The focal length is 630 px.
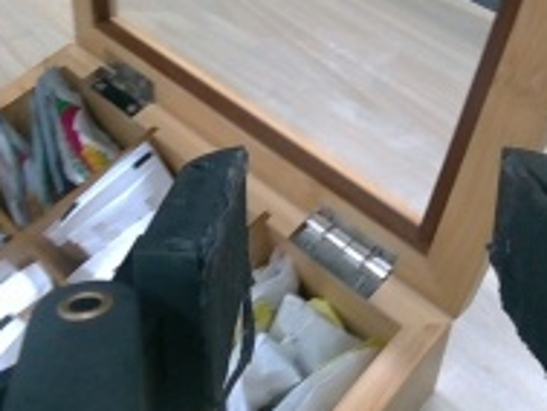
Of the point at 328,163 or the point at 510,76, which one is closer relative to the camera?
the point at 510,76

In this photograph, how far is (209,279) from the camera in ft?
0.249

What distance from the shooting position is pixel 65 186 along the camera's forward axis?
0.882 ft

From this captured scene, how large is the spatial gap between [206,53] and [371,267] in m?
0.114

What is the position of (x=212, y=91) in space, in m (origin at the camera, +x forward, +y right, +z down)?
(0.264, -0.025, -0.048)

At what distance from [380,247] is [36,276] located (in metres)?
0.138

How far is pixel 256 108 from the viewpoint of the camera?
254 mm

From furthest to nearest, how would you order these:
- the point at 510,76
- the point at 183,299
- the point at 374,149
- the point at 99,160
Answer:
the point at 99,160
the point at 374,149
the point at 510,76
the point at 183,299

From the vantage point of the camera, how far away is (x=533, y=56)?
5.96 inches

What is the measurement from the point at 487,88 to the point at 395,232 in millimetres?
69

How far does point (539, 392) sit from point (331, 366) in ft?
0.351

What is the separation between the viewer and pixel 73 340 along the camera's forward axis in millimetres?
66

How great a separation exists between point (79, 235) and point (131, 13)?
0.104 meters

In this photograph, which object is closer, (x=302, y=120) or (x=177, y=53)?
(x=302, y=120)

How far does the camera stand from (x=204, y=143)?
27.0cm

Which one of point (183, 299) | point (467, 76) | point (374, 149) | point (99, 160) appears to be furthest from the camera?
point (99, 160)

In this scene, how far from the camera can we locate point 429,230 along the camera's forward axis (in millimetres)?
206

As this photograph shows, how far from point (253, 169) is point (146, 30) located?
0.289ft

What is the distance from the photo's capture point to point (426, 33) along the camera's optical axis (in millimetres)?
192

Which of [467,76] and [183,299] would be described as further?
[467,76]

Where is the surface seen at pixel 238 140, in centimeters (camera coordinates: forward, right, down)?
(25.6, -1.4, -2.7)

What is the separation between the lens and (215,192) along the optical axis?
88mm

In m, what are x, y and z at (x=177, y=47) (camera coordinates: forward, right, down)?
(0.276, -0.042, -0.070)
